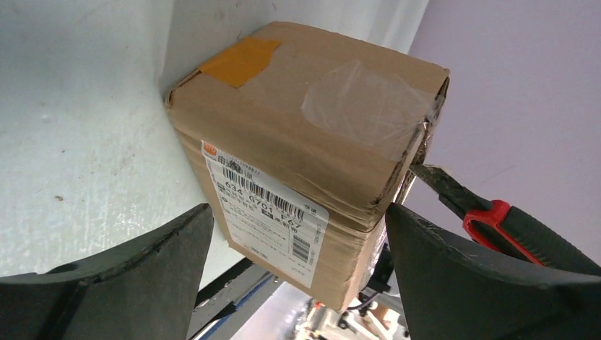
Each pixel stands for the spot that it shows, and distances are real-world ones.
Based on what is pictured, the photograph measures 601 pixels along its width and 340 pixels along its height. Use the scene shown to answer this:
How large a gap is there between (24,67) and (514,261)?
158 mm

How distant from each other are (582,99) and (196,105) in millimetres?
767

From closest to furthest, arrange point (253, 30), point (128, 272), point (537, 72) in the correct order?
point (128, 272)
point (253, 30)
point (537, 72)

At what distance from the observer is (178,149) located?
0.18 m

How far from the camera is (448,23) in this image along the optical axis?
0.68m

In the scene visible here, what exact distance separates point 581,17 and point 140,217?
2.657 ft

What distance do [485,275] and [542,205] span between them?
77.6 cm

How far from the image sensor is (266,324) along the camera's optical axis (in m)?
0.57

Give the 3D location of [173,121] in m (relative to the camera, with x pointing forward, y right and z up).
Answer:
(0.160, -0.066, 0.025)

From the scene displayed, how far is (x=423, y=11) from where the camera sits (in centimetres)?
65.2

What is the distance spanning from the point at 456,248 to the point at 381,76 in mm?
99

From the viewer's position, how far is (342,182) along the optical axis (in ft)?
0.40

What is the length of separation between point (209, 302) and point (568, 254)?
11.37 inches

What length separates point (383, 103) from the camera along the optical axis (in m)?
0.14

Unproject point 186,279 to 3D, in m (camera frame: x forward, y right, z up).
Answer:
(0.114, -0.042, -0.040)

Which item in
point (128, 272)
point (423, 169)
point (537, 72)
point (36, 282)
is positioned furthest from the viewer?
point (537, 72)

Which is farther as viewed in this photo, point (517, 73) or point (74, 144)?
point (517, 73)

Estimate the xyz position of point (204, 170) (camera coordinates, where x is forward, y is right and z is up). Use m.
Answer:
(0.179, -0.055, 0.000)

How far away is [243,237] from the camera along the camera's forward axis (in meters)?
0.22

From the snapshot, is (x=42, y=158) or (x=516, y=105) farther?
(x=516, y=105)

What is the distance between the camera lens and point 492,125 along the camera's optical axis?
0.68 metres

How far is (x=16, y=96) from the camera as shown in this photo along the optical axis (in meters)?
0.10

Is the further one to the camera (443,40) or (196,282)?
(443,40)
